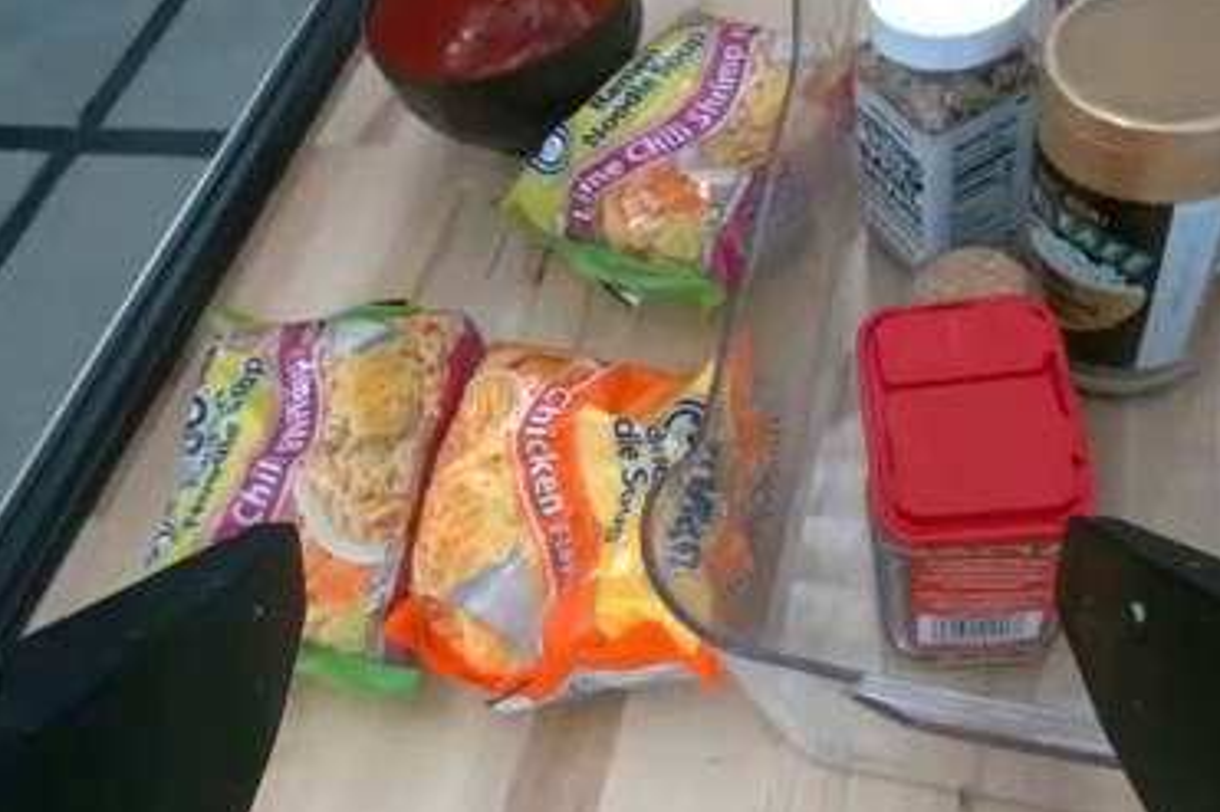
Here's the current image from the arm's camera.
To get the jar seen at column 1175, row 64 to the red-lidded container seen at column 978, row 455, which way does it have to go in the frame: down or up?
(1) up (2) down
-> (2)
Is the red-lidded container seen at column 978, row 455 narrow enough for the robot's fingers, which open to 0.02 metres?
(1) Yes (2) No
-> (2)
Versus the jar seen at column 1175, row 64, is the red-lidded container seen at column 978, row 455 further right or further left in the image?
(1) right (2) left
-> (2)
